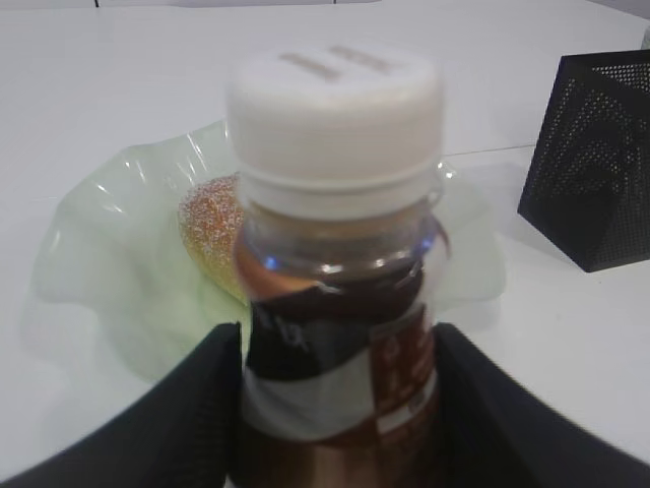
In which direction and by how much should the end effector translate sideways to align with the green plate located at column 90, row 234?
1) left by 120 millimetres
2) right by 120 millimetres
1
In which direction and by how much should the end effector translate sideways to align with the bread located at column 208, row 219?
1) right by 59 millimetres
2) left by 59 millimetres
2
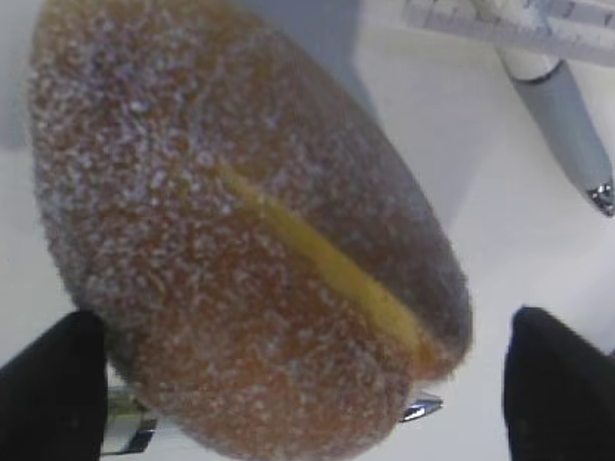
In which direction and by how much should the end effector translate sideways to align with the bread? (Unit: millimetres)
left by 10 millimetres
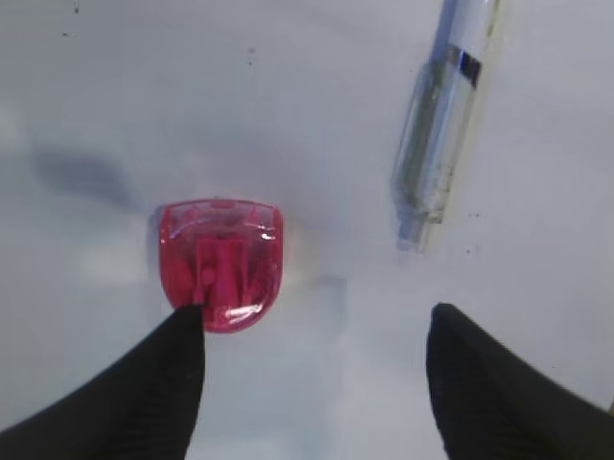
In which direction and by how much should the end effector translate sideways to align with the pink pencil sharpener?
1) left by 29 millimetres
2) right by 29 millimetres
1
